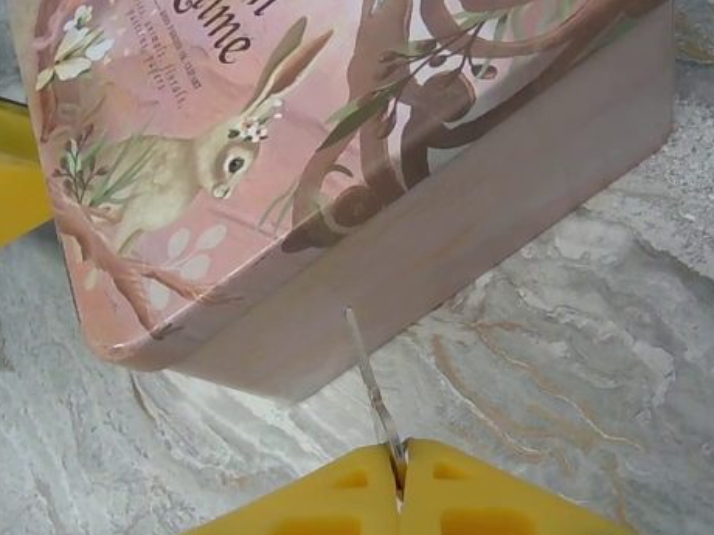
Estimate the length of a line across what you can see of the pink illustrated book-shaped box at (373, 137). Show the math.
Physical size ≈ 20.4 cm
Opposite edges: (38, 137), (665, 137)
Size in pixels = 665 - 38 = 627 px
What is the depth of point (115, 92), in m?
0.189
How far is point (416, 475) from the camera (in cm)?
7.9
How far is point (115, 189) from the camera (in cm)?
17.1
